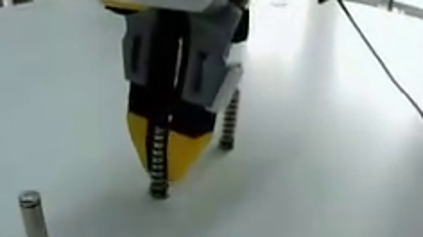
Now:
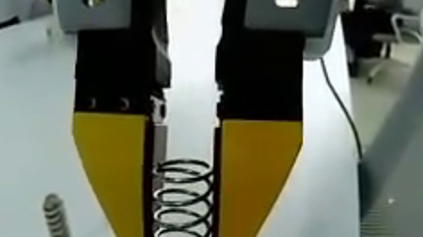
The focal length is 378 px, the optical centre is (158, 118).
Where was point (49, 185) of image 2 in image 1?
hidden
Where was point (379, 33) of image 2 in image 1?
out of view
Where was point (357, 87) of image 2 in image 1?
out of view
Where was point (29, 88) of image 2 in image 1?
hidden
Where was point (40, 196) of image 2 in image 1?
hidden
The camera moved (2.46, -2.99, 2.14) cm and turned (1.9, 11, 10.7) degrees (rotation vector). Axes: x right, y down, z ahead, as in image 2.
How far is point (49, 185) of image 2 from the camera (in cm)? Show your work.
Same point in image 1: hidden, so can't triangulate
Estimated depth ≈ 35.5 cm
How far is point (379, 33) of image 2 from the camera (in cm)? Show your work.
Same point in image 1: out of view, so can't triangulate
Estimated depth ≈ 257.8 cm
